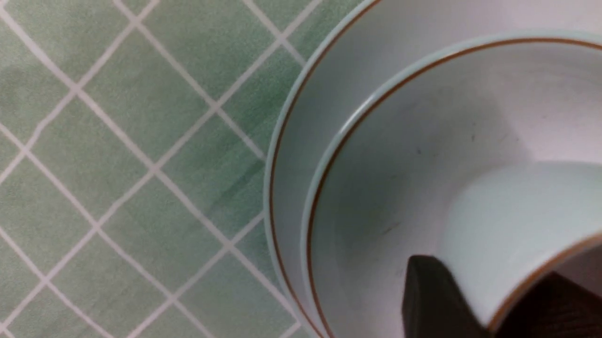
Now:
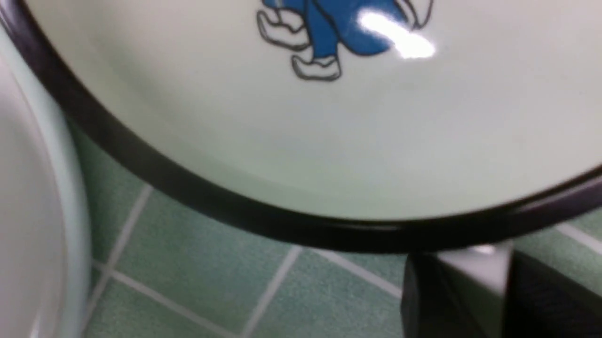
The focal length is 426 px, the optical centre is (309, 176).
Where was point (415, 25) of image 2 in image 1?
out of view
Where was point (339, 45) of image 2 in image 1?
out of view
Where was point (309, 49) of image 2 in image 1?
out of view
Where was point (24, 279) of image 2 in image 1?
out of view
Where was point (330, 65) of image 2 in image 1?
out of view
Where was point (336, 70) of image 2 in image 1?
out of view
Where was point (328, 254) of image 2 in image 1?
out of view
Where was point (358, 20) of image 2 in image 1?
out of view
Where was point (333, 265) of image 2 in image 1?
out of view
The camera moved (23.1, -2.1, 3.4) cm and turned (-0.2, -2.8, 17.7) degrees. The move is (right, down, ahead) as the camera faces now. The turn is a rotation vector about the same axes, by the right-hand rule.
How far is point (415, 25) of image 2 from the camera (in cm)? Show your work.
Match in image 1: out of view, so can't triangulate
Depth by eye ≈ 9.9 cm
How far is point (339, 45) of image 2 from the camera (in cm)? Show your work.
Match in image 1: out of view, so can't triangulate
Depth by eye ≈ 10.2 cm
